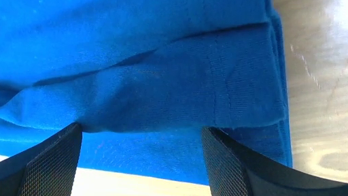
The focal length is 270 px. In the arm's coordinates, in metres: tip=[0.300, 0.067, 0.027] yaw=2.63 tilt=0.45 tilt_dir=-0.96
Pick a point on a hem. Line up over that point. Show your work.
Hem: pixel (219, 91)
Where the gripper would land: (139, 127)
Error right in the picture ≈ 0.038 m
Error up in the picture ≈ 0.033 m
Picture right, in the arm's axes = (cos(yaw), sin(yaw)) = (cos(2.63), sin(2.63)) = (-0.872, 0.490)
Picture up, in the arm's axes = (-sin(yaw), cos(yaw)) = (-0.490, -0.872)
Move = error right × picture right + error up × picture up = 0.038 × (-0.872, 0.490) + 0.033 × (-0.490, -0.872) = (-0.049, -0.010) m
Goal = tip + move = (0.300, 0.067) + (-0.049, -0.010) = (0.251, 0.057) m
Length of the move = √((-0.049)² + (-0.010)²) = 0.050 m
Lined up before the move (within 0.02 m)? 0.050 ≥ 0.02, so no
